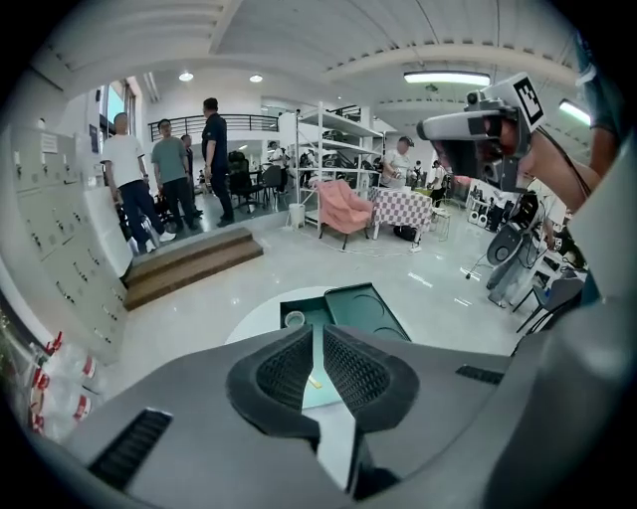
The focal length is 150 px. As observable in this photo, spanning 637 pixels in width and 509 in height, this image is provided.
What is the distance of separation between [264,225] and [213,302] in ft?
6.389

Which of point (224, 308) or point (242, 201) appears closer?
point (224, 308)

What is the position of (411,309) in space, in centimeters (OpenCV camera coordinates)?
(99.5, 62.8, 144.2)

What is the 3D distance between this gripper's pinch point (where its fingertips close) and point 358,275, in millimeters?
1905

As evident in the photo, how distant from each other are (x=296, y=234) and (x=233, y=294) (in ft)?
5.552

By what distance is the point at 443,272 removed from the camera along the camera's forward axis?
1964mm

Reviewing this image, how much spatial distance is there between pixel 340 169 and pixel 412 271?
7.758ft

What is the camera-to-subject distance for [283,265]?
6.838 feet

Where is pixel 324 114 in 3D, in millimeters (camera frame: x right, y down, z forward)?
(85, -2474, 2151)

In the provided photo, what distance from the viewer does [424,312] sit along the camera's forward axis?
139.5 centimetres

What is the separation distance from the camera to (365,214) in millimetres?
2419

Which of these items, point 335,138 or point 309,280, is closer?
point 309,280

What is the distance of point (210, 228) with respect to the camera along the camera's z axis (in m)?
2.467

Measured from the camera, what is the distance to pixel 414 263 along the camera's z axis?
7.081ft

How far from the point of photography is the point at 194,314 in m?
1.295

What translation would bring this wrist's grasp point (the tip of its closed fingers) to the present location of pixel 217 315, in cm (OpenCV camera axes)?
(-107.9, 61.0, 122.0)

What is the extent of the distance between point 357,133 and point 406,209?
8.866 feet

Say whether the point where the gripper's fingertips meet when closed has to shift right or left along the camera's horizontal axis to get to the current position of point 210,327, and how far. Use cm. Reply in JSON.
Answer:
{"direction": "left", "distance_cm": 108.8}

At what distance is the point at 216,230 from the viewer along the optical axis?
2.438 meters

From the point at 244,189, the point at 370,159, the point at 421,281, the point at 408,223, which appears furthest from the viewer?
the point at 370,159

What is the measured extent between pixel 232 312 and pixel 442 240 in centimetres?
415.3

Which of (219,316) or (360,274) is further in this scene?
(360,274)

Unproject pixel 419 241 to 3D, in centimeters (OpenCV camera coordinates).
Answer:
(208.3, -23.6, 283.4)

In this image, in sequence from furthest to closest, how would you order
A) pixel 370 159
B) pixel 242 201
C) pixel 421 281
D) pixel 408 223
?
pixel 370 159 → pixel 242 201 → pixel 408 223 → pixel 421 281

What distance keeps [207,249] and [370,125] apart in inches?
210.90

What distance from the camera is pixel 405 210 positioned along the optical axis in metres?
2.465

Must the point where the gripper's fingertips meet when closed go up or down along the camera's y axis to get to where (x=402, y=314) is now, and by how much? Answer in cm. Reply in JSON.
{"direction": "down", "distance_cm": 60.1}
